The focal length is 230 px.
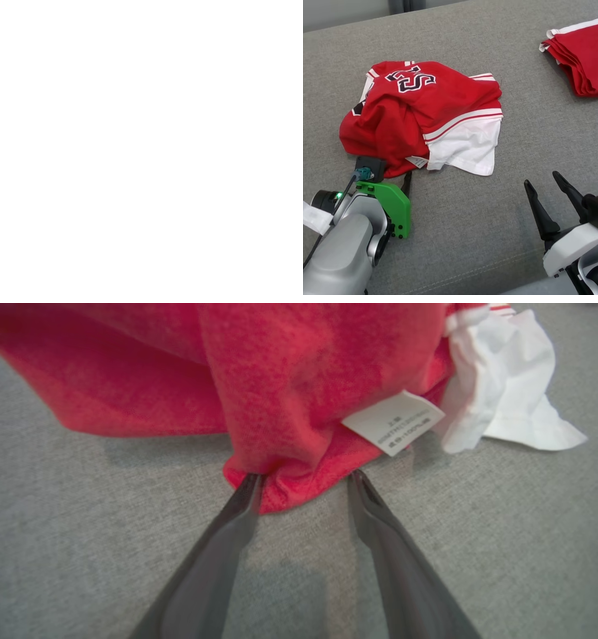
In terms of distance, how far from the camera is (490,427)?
114mm

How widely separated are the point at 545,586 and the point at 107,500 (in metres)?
0.195

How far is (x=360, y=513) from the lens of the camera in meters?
0.084

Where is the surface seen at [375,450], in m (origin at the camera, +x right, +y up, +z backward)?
(0.033, 0.006, -0.098)

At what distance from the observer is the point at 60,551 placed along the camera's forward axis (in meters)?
0.078

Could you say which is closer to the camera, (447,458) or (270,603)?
(270,603)

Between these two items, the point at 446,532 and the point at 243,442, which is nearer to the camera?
the point at 243,442

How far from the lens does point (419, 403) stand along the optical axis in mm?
78

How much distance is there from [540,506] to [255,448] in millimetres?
144

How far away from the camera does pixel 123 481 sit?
0.293 ft

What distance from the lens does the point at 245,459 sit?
0.080m

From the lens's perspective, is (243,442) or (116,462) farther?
(116,462)

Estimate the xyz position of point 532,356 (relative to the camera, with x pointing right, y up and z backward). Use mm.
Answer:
(131, 60, -120)

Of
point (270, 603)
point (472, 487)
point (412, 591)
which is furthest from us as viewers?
point (472, 487)

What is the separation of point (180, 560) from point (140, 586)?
0.050 feet

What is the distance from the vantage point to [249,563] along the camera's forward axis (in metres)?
0.084

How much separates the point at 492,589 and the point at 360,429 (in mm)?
90

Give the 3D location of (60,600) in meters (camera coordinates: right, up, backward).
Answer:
(-0.081, -0.047, -0.073)

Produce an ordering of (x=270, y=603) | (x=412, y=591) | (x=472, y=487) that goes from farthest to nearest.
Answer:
(x=472, y=487) → (x=270, y=603) → (x=412, y=591)

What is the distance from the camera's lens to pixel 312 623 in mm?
80

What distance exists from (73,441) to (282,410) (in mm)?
97

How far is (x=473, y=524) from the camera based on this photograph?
0.332ft

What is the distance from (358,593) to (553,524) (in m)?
0.110
